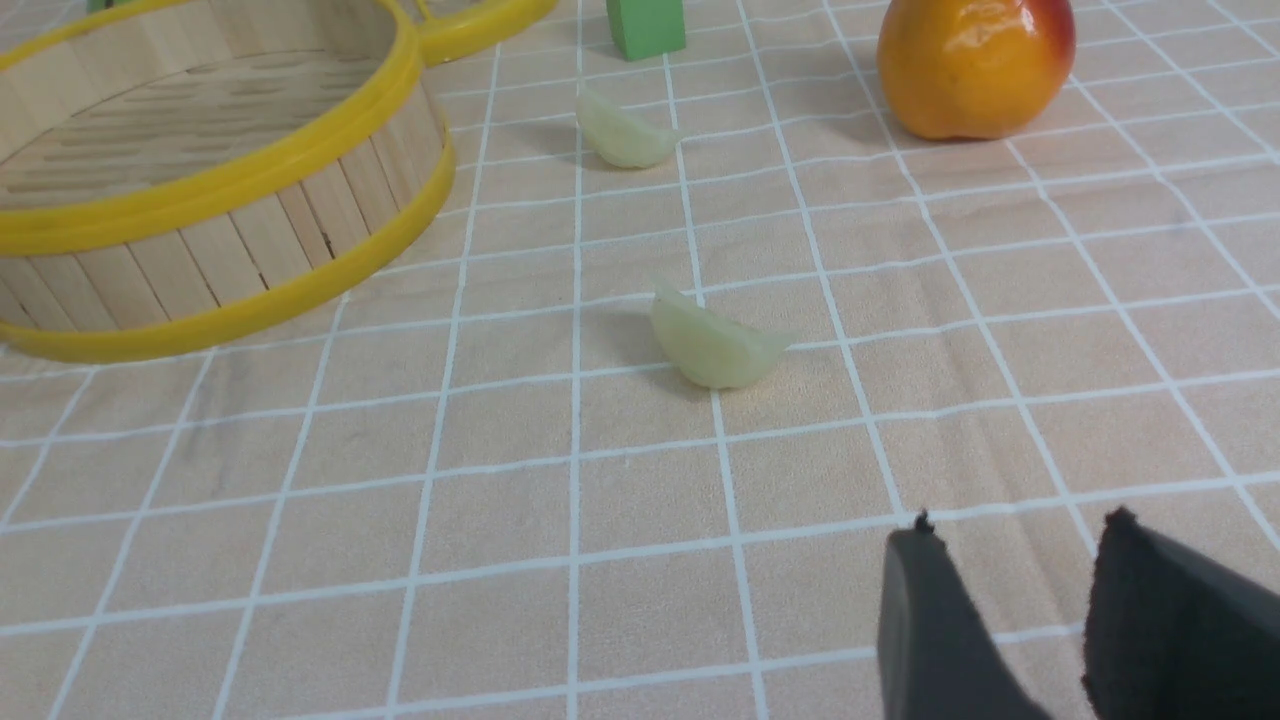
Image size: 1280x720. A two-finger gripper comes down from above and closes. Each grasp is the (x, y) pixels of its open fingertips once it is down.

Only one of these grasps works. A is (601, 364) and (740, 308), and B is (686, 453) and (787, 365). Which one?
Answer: A

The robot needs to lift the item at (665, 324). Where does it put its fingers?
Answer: [[601, 323], [825, 377]]

